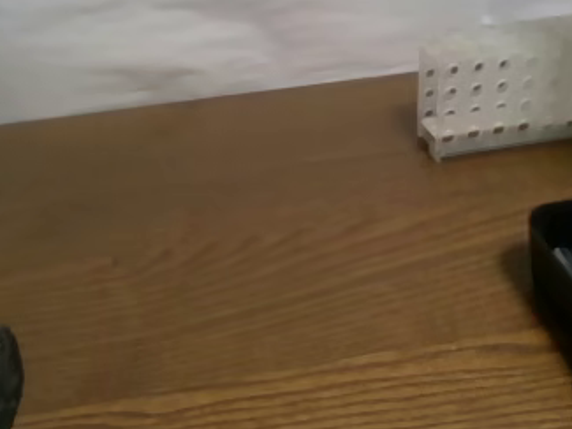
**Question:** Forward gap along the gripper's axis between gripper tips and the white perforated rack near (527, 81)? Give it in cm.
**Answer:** 37.4 centimeters.

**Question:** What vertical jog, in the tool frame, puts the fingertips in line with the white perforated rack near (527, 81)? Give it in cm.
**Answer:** Move 7.9 centimeters down.

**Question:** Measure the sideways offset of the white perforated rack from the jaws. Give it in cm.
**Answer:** For the white perforated rack: 17.7 centimeters right.

